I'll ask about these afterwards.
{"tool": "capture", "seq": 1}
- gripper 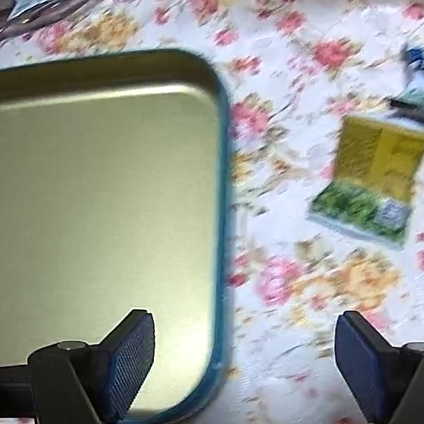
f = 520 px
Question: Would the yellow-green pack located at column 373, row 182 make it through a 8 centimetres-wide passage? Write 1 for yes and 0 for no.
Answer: 1

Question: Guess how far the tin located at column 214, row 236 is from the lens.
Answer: 26.4 centimetres

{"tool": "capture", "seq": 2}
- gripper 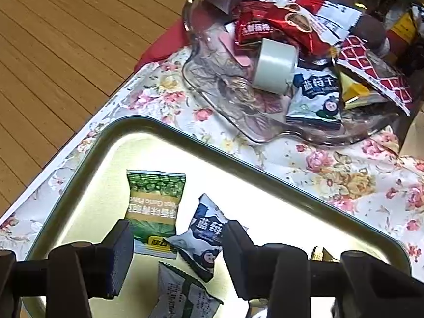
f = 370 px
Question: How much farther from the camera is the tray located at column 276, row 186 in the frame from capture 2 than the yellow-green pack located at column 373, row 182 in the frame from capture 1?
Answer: 4.4 centimetres

